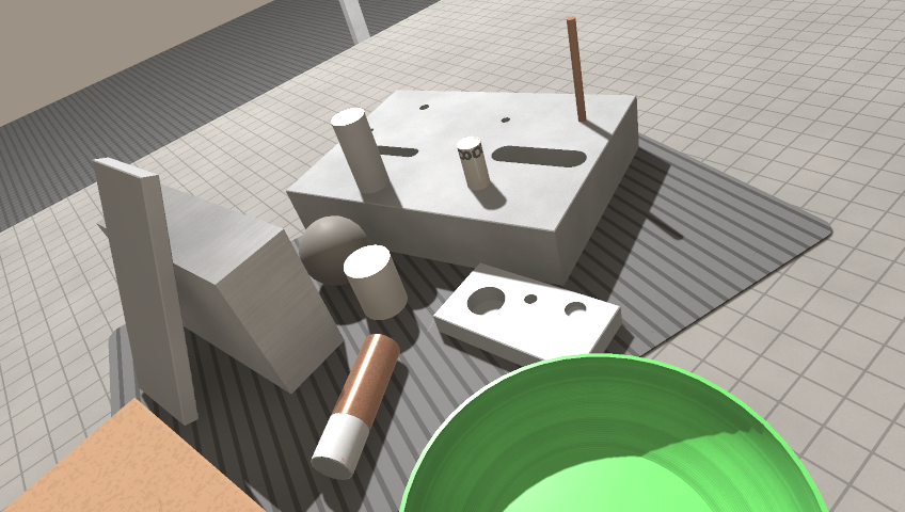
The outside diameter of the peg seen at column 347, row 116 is 1.9 centimetres.
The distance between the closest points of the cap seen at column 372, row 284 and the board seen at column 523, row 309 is 2.8 centimetres.
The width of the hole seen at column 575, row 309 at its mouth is 1.0 centimetres.
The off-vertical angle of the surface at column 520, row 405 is 33°.
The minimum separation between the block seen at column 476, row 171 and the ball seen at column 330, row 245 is 0.6 centimetres.
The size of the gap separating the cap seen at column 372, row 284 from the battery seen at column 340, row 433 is 2.4 centimetres.
